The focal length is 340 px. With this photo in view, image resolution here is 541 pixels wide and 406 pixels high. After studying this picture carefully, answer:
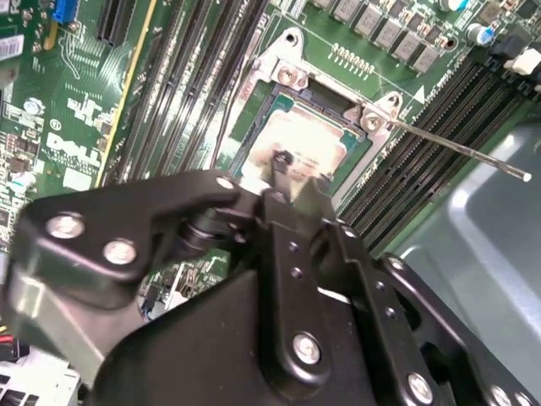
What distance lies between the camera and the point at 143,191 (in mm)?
90

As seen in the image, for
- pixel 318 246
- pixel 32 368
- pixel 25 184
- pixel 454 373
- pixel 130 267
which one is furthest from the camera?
pixel 32 368

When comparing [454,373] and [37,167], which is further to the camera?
[37,167]

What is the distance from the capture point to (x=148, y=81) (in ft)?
0.482

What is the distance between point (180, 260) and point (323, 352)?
0.057 m

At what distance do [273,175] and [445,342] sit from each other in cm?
8.7

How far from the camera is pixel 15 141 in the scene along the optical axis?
16.6cm

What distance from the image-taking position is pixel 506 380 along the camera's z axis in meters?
0.087

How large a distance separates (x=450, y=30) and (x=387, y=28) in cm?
3.0

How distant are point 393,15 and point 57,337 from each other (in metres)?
0.156

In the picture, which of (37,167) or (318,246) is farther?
(37,167)

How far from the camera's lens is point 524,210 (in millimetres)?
152

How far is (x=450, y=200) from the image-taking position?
0.613 feet

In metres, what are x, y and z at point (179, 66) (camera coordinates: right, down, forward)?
(-0.039, -0.059, 0.146)

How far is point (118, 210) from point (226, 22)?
0.321ft

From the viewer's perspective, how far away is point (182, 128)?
0.531 feet

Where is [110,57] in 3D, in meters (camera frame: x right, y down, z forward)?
(-0.070, -0.063, 0.146)

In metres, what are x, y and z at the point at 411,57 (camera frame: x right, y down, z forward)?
(0.062, -0.062, 0.144)

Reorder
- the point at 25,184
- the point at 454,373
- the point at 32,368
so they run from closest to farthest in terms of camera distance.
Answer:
the point at 454,373
the point at 25,184
the point at 32,368

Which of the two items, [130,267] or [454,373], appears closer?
[130,267]

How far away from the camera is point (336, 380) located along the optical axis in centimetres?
6.8

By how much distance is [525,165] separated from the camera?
0.160 m

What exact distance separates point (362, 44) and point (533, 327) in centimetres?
13.2
